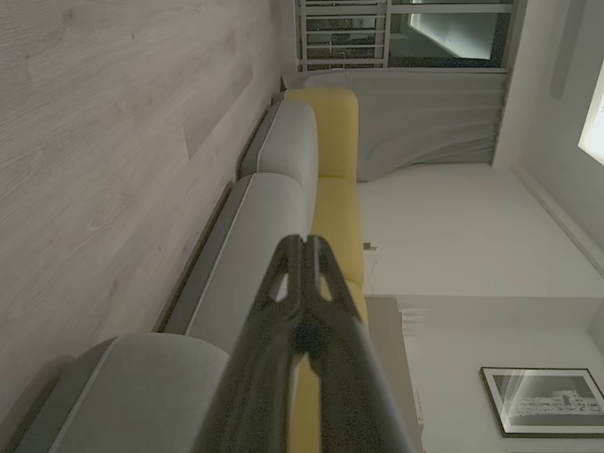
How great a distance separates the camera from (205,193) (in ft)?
5.276

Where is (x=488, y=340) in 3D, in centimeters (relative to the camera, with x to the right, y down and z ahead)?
(121.0, 74.1, 266.9)

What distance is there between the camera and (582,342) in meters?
2.649

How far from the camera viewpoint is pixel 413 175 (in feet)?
13.201

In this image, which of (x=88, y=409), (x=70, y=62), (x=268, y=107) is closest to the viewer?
(x=88, y=409)

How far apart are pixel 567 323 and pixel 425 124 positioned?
2.094 metres

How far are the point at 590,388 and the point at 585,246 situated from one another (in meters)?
1.107

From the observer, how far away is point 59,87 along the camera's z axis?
738mm

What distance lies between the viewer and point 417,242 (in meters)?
3.065

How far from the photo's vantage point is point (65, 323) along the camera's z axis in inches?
31.01

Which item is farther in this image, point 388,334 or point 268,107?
point 268,107

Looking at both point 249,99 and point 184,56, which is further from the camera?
point 249,99

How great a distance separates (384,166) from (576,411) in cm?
247.3

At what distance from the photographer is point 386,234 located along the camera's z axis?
3.158 metres

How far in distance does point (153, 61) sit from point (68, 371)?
0.812m

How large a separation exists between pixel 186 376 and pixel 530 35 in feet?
13.781

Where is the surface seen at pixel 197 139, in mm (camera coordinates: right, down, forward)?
(-384, -321, 1496)

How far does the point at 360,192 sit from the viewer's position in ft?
12.182

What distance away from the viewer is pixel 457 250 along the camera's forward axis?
9.833 feet

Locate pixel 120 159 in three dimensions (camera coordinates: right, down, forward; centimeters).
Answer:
(-43.1, -16.1, 97.1)

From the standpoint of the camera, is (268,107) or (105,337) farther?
(268,107)

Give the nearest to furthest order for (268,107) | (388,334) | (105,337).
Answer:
(105,337) → (388,334) → (268,107)

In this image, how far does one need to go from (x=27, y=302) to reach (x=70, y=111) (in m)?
0.357
